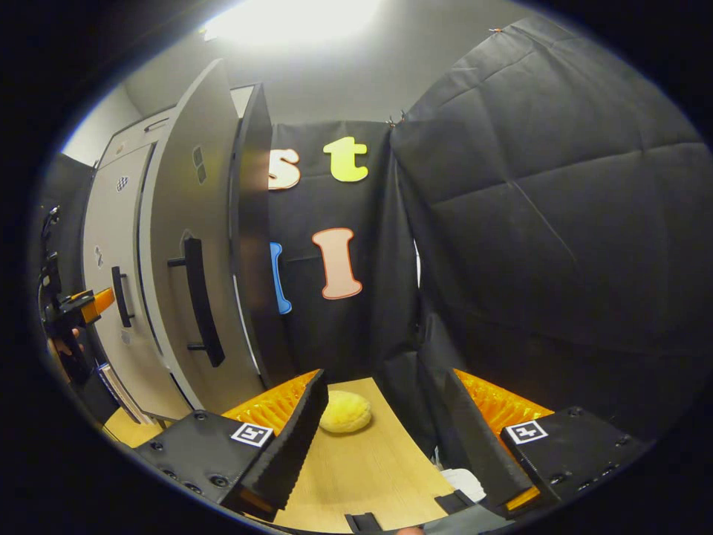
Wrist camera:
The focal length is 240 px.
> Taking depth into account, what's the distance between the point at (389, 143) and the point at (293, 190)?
53.2 centimetres.
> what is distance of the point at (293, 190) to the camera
89.5 centimetres.
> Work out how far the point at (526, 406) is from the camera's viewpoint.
7.2 centimetres.
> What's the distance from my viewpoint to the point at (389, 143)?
100.4 centimetres.
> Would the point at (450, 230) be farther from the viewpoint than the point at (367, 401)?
Yes.
